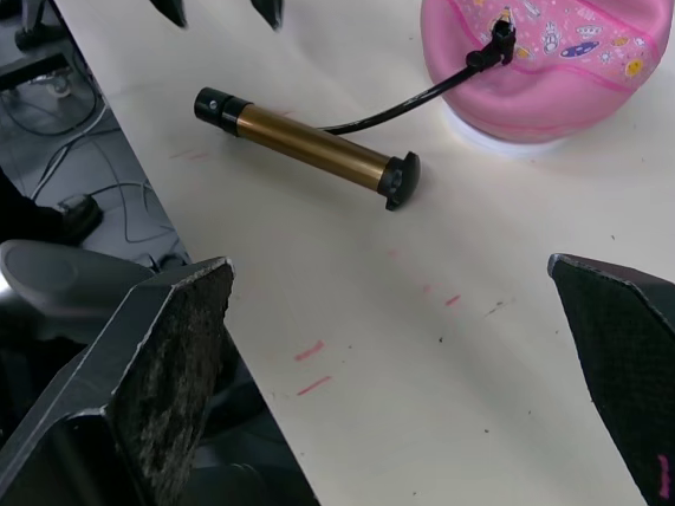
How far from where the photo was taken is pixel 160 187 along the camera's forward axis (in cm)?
35.6

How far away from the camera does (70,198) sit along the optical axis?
110.8 centimetres

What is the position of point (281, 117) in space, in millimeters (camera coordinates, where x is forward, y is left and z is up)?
(355, 43, 106)

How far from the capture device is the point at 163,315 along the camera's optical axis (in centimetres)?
6.9

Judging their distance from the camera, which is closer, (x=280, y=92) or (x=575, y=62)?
(x=575, y=62)

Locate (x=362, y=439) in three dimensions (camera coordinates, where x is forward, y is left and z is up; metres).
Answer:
(0.258, -0.014, -0.103)

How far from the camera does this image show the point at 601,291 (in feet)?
0.274

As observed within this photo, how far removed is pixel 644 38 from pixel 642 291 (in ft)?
0.931

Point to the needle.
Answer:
(504,23)

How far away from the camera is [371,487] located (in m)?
0.245

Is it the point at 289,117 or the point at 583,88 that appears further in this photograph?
the point at 289,117

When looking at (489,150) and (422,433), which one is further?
(489,150)

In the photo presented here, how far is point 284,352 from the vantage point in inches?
11.22

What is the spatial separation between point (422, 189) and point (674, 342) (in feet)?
0.965

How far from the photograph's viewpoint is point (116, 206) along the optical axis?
3.791 ft

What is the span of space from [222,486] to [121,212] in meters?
0.955

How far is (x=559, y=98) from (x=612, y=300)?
27.2 cm

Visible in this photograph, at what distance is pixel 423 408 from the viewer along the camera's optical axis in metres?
0.267
